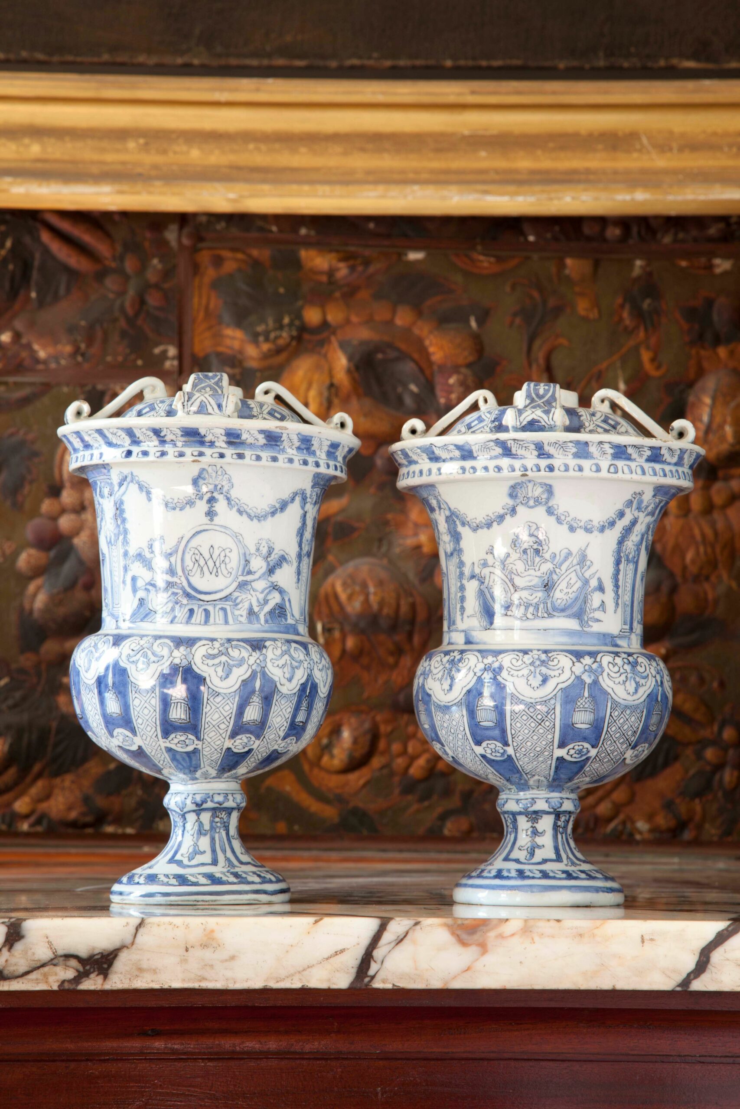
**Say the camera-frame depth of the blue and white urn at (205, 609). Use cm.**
141.3 cm.

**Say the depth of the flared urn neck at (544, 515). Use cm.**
142.3 cm.

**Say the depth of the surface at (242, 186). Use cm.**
185.0 cm.

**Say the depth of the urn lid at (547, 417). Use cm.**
142.4 cm.

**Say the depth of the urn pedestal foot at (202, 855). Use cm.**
143.2 cm.

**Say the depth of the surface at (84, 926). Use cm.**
132.8 cm.

